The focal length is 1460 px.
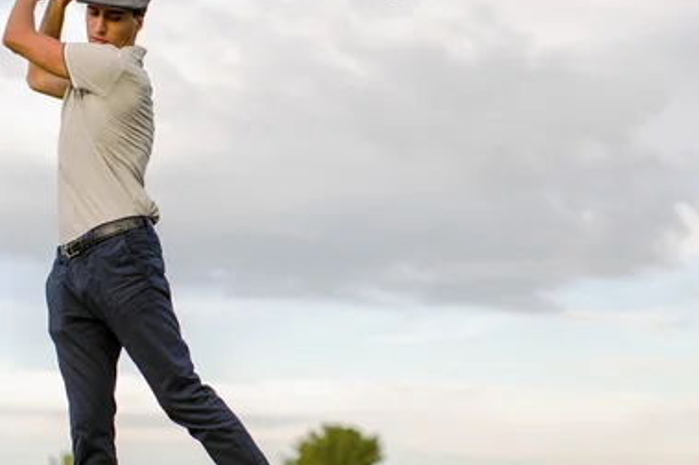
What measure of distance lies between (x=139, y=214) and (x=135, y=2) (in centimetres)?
113

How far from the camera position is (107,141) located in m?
7.54

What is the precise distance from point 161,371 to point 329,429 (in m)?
15.5

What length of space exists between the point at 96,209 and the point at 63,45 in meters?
0.89

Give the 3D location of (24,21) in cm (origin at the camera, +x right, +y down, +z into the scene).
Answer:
(-169, -110, 769)

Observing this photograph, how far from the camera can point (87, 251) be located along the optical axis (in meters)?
7.42

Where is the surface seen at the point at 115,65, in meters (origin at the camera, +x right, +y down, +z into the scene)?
(-1.20, -0.86, 7.55)

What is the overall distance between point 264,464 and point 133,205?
58.4 inches

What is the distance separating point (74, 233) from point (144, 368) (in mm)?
777

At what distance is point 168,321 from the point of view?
7430mm

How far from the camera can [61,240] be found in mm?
7586

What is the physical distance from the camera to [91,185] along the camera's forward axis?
750 centimetres

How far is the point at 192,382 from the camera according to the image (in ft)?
24.4

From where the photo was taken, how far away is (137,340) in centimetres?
738

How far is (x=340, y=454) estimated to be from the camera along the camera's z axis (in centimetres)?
2299

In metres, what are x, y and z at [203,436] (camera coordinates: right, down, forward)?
(-0.74, 1.04, 7.44)

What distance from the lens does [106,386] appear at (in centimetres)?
772

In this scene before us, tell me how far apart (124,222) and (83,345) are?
73cm
